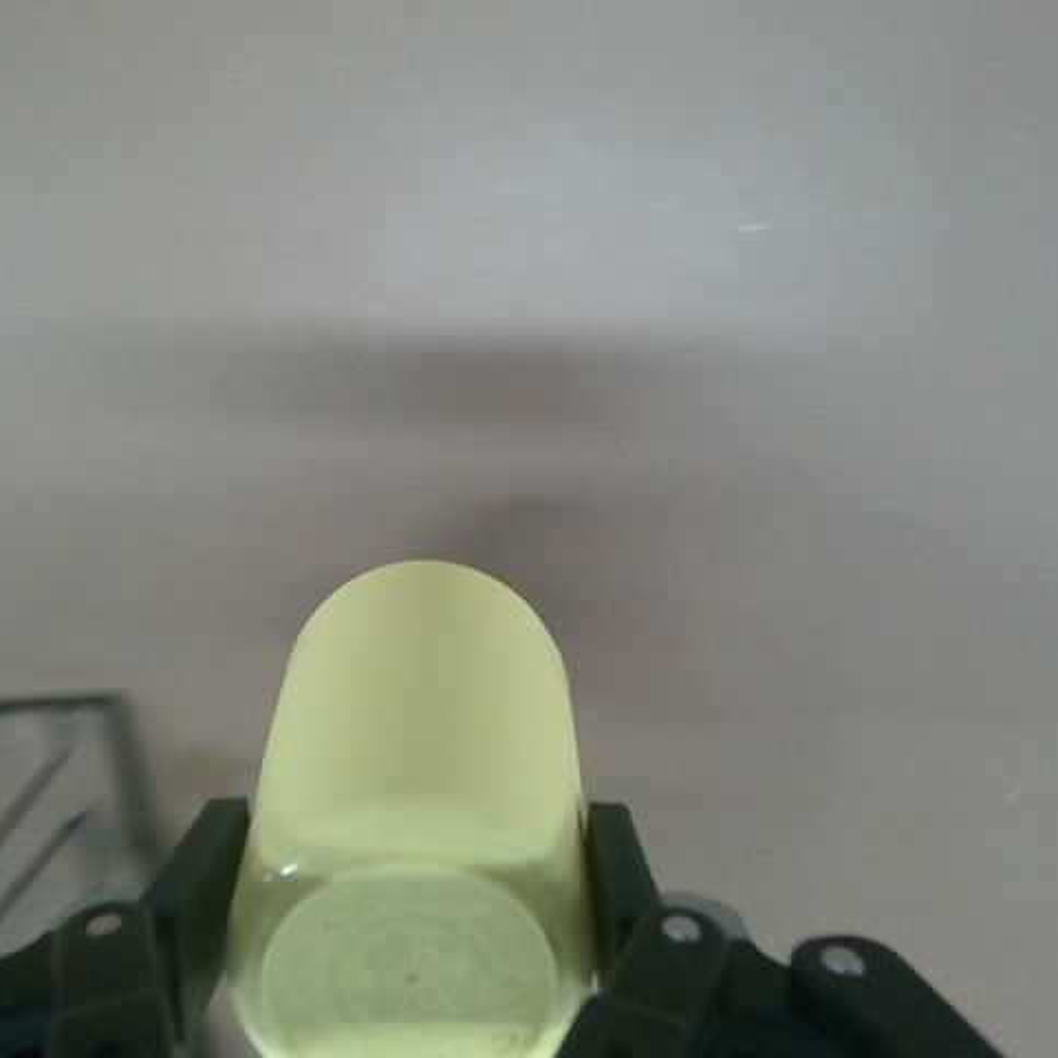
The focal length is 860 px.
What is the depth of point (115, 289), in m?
0.322
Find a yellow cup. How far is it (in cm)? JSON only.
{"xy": [413, 915], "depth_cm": 12.3}
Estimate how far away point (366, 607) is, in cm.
19.1
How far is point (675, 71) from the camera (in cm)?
29.1
